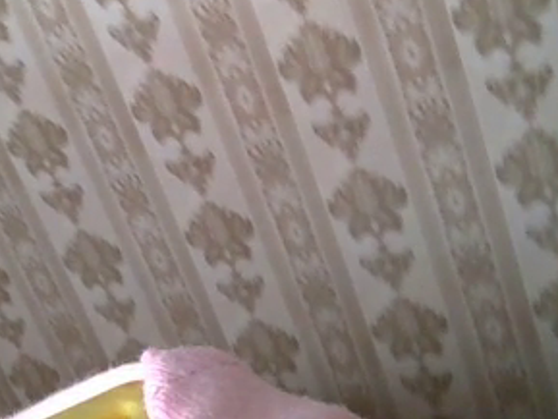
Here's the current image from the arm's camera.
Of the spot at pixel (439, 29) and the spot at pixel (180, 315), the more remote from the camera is the spot at pixel (180, 315).
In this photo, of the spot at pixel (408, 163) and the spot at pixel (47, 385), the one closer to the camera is the spot at pixel (408, 163).
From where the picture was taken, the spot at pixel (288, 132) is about 657 mm away.
